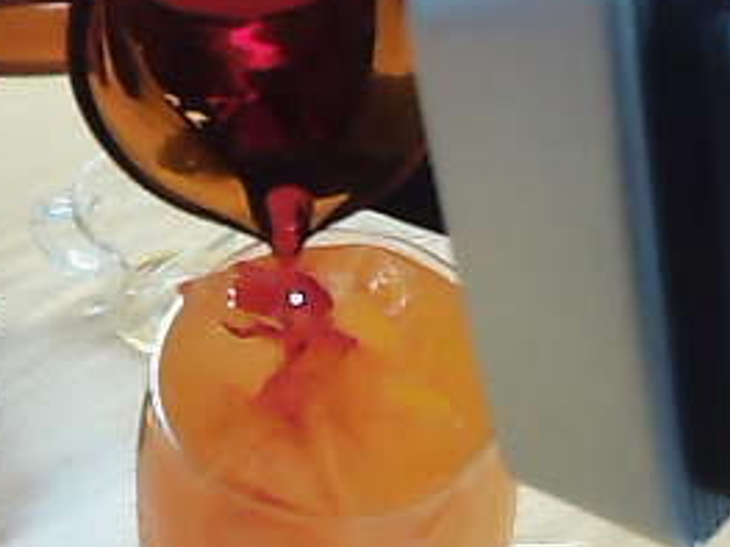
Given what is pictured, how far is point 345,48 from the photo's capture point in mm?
201

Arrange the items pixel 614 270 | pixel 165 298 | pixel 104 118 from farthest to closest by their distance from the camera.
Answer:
pixel 165 298 → pixel 104 118 → pixel 614 270

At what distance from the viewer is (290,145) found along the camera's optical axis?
206mm

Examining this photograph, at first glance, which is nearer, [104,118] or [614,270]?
[614,270]

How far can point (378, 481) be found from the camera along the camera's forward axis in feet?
0.69

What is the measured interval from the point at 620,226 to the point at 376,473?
0.378 feet

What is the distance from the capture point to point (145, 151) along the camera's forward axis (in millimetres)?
196

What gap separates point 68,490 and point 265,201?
10.23 inches

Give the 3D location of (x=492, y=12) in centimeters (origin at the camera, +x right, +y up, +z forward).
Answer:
(1.0, 2.1, 10.2)

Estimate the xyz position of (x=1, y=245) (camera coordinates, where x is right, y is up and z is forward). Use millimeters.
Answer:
(-139, 11, 500)

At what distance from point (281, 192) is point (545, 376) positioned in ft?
0.30

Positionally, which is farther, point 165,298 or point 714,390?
point 165,298

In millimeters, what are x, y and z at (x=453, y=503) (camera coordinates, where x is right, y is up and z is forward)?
(15, -39, 216)

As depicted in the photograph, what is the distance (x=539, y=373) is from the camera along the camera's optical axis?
0.397ft

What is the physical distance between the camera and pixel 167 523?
228 mm

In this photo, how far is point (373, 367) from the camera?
22.4cm

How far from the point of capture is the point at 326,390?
220 millimetres

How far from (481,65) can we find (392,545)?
0.13 meters

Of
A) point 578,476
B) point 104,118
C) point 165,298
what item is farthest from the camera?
point 165,298

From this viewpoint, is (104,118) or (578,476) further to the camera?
(104,118)

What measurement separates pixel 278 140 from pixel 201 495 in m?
0.06

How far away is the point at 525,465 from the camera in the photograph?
0.13 meters

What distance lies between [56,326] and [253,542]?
0.28 m
